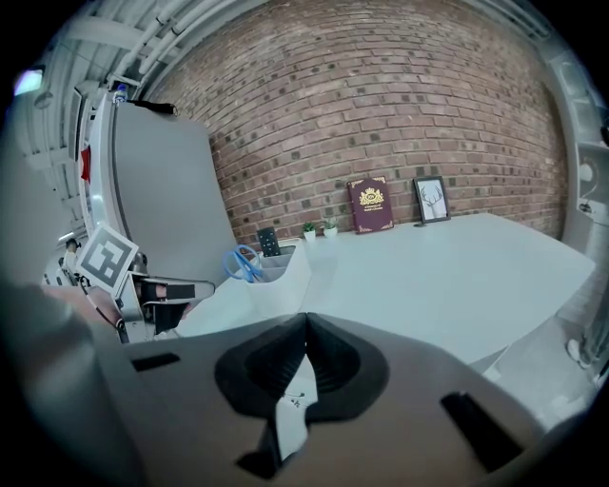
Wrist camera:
From the camera, how far is the point at column 308, row 160?
About 61.6cm
Check whether the distance from the camera to the container seen at column 278, row 284 is below 10cm. (yes/no)
No
is the point at column 200, row 213 more distant from the lens than the point at column 243, row 194
(yes/no)
No
Judging by depth only, is the point at column 215, row 202 nearer to the viewer than the point at column 369, row 247? (yes/no)
No
Measure the straight-line distance from the point at column 277, row 218 to the container seen at column 278, row 284.
About 56.7cm
How far away from the viewer does the point at column 277, row 218 sit?
About 75.3cm
